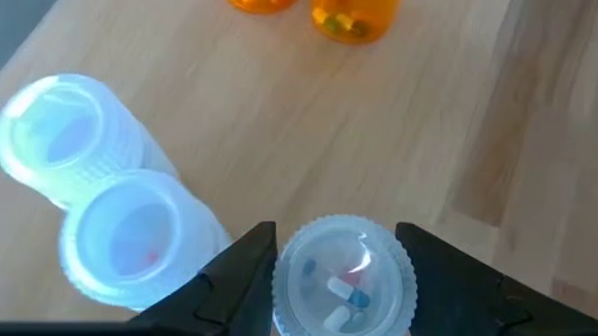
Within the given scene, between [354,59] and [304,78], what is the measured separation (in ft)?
0.079

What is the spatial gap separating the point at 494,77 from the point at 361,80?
0.726 feet

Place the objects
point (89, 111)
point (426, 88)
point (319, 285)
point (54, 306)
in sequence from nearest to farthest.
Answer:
point (319, 285) → point (89, 111) → point (54, 306) → point (426, 88)

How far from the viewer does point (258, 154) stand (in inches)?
6.56

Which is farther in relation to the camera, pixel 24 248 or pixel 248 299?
pixel 24 248

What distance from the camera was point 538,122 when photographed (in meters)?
0.330

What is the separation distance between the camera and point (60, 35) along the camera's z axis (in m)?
0.190

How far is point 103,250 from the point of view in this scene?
0.093 metres

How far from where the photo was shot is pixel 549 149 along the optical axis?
0.321 m

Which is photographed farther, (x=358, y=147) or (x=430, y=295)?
(x=358, y=147)

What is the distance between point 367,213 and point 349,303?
0.072 meters

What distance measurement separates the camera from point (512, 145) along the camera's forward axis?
0.323 m

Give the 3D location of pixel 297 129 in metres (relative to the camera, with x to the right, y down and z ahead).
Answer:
(-0.001, -0.016, 0.170)

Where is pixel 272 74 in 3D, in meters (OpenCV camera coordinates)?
(-0.011, -0.041, 0.180)

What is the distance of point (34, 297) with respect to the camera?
14.8 cm

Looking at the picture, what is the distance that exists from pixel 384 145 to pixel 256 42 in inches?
2.93

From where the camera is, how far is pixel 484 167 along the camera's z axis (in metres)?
0.316
